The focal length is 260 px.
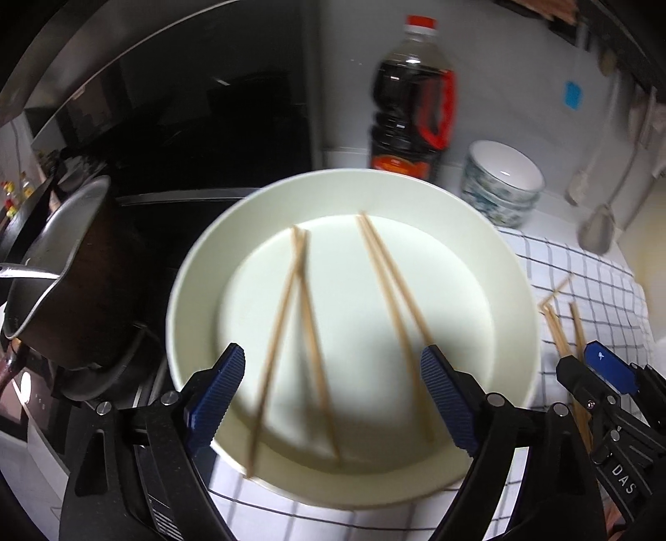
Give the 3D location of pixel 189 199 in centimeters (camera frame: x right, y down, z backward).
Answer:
(-24.8, -13.7, -37.7)

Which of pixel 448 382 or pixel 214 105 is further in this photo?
pixel 214 105

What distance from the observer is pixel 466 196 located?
0.310 meters

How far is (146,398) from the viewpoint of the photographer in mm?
187

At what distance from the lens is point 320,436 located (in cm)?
16.3

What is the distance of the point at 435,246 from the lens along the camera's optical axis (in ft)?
0.871

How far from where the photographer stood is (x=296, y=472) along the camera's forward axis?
0.429 feet

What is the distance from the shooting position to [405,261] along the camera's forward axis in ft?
0.838

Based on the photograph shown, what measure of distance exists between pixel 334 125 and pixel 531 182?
0.301m

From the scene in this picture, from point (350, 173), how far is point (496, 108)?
0.261m

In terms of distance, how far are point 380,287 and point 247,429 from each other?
0.170 meters

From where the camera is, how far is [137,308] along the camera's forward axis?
0.185 m

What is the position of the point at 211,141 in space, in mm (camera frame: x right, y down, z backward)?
(-175, -198, -300)

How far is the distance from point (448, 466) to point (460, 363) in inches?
3.75

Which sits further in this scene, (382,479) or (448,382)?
(382,479)

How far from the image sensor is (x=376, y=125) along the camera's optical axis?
10.22 inches

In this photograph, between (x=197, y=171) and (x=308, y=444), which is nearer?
(x=308, y=444)

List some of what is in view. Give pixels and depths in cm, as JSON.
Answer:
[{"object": "white bowl", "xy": [349, 337], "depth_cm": 21.0}]
